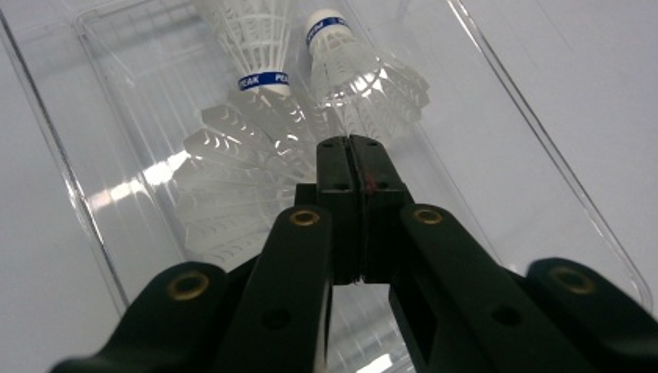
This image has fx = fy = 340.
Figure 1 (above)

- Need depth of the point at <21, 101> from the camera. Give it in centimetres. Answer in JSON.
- {"estimate_cm": 18.1}
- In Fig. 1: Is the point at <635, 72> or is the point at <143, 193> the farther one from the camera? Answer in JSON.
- {"estimate": "point at <635, 72>"}
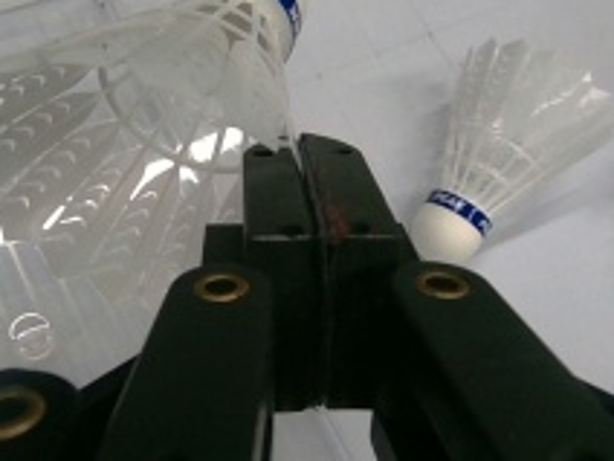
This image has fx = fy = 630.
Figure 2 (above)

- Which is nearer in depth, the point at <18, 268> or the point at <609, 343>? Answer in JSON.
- {"estimate": "point at <18, 268>"}
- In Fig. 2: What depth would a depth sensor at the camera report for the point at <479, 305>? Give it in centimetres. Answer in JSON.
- {"estimate_cm": 7.7}
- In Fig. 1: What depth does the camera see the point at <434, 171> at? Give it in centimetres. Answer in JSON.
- {"estimate_cm": 19.9}
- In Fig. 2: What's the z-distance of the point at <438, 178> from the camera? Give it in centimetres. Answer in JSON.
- {"estimate_cm": 26.2}
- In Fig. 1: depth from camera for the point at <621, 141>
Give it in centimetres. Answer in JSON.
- {"estimate_cm": 21.9}
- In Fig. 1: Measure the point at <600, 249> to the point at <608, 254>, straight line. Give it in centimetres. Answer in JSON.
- {"estimate_cm": 0.5}
